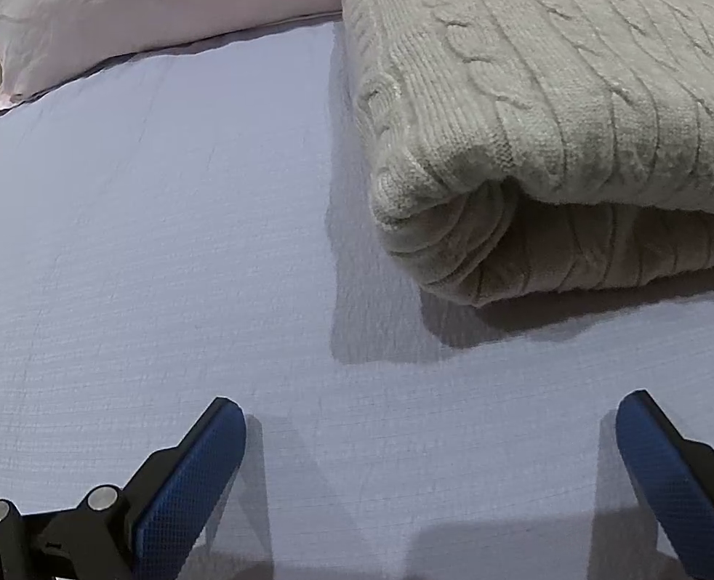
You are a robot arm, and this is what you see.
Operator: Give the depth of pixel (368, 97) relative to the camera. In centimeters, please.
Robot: 10.9 centimeters
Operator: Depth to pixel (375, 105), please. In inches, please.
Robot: 4.1 inches
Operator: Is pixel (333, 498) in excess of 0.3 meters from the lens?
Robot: no
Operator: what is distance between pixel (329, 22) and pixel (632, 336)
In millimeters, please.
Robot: 286 millimeters
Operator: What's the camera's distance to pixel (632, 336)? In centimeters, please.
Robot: 11.8 centimeters
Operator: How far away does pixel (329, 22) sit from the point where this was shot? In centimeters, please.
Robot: 28.3 centimeters
